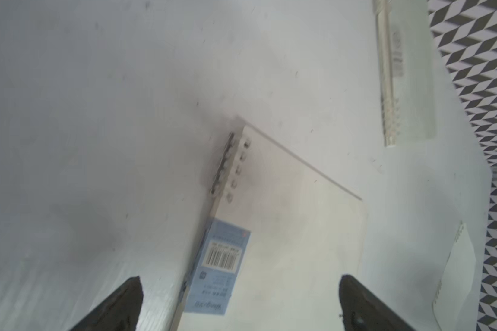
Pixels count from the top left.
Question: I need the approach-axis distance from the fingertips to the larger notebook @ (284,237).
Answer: About 6.8 centimetres.

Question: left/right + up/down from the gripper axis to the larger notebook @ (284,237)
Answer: Shift 5.1 centimetres to the right and 4.7 centimetres down.

